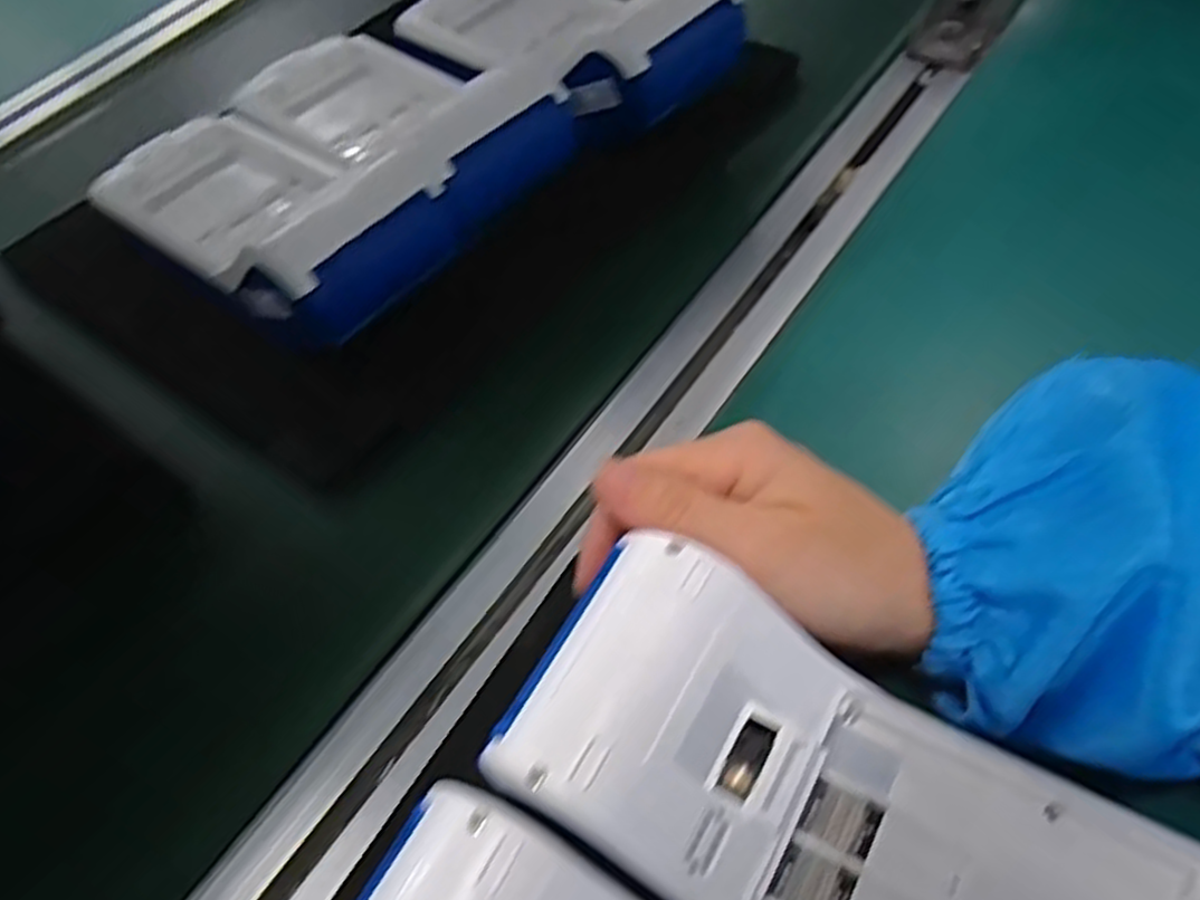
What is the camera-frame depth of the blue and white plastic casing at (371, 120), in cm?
40.0
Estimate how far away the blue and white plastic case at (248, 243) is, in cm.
37.1
